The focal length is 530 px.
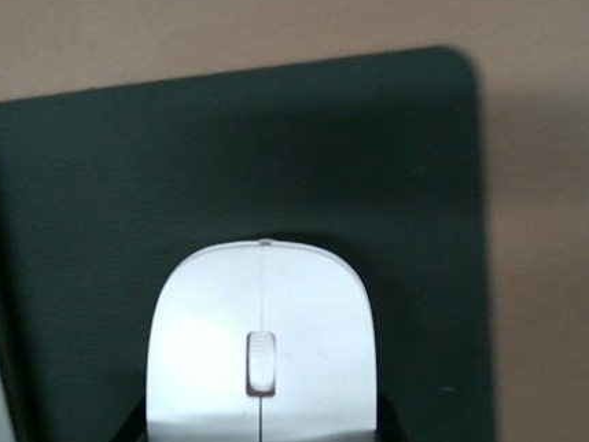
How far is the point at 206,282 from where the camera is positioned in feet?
0.454

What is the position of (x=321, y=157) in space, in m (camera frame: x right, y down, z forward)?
(0.008, -0.018, 0.153)

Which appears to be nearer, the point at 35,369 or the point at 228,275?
the point at 228,275

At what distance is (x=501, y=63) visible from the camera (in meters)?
0.149

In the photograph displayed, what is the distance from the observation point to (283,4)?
0.487ft

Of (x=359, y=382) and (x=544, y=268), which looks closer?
(x=359, y=382)

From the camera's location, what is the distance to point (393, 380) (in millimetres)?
163

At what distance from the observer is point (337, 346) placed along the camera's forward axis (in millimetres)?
137

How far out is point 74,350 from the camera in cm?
16.4

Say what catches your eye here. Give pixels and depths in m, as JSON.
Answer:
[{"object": "white mouse", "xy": [261, 315], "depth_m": 0.137}]

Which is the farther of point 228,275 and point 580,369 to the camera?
point 580,369

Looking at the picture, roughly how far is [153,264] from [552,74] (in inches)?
5.01

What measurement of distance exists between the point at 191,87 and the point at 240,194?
33 mm

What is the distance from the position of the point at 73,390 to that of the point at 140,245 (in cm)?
5.2

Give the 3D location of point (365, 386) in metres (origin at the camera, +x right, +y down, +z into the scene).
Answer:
(0.019, 0.043, 0.136)

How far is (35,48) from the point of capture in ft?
0.498

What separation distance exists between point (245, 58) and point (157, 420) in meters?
0.101

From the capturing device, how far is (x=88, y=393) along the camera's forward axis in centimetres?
16.6
